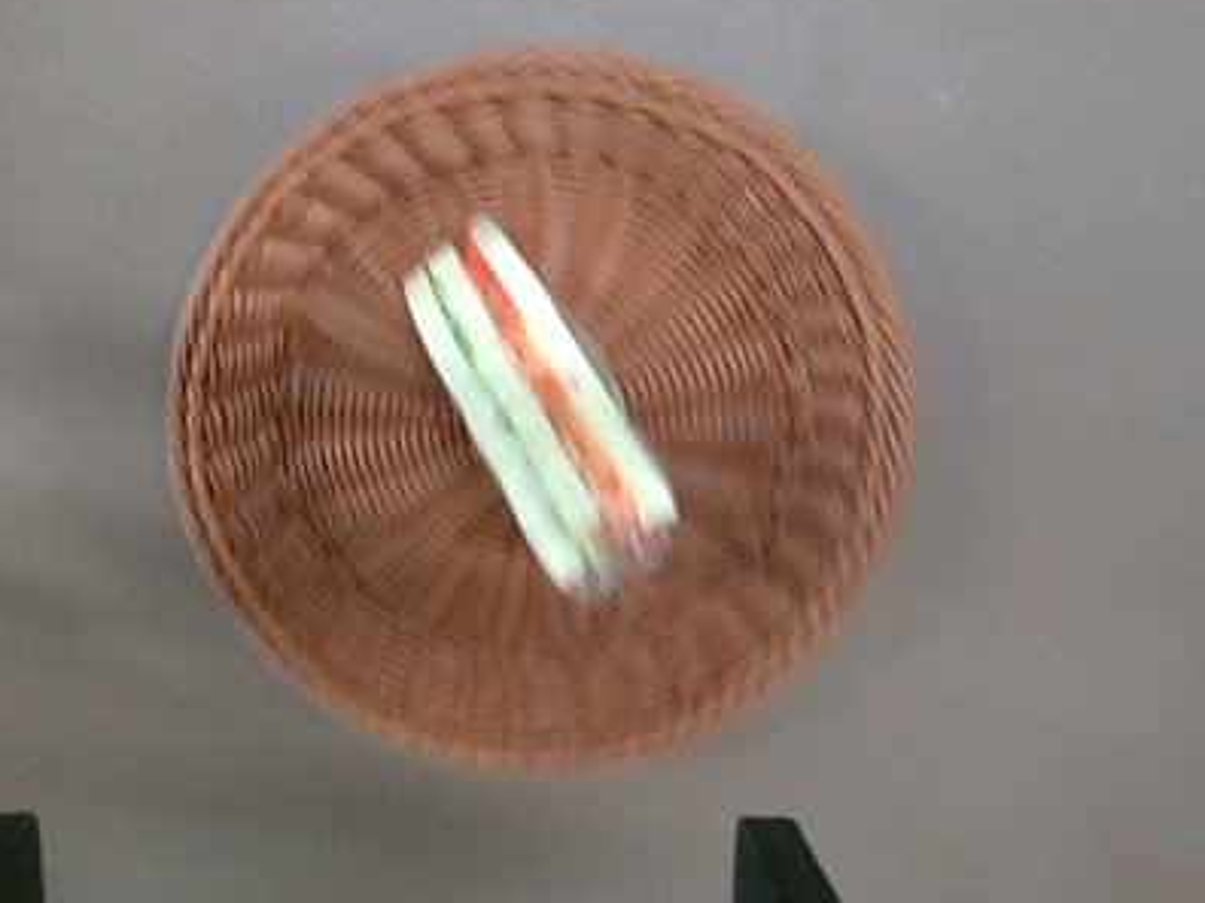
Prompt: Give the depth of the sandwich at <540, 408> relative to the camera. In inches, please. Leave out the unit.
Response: 16.6

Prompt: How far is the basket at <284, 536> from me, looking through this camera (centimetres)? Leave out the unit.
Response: 50.9

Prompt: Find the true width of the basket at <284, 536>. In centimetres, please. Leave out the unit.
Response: 28.8

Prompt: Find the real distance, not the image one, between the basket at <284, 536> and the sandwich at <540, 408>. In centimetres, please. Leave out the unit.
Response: 14.7

